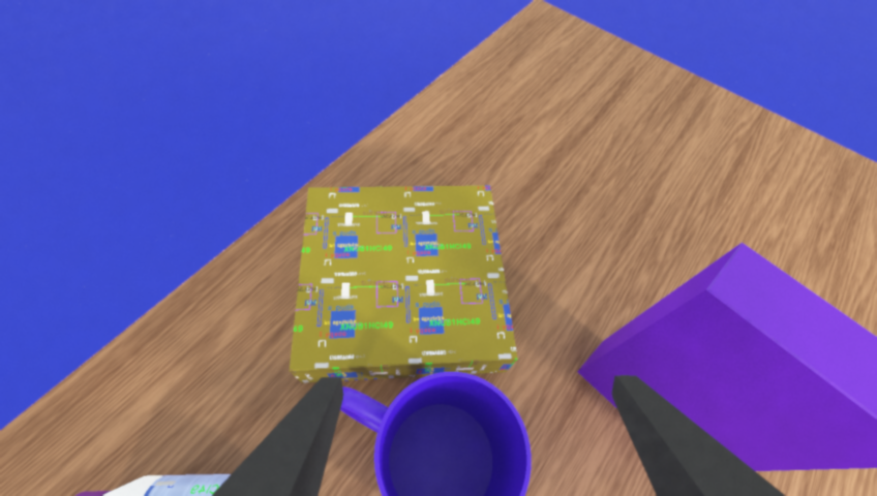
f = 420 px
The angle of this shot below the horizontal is 61 deg.
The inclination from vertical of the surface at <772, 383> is 0 deg.
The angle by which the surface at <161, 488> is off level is 47 deg.
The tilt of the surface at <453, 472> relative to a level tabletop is 0 deg.
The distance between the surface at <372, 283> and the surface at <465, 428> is 11 cm.
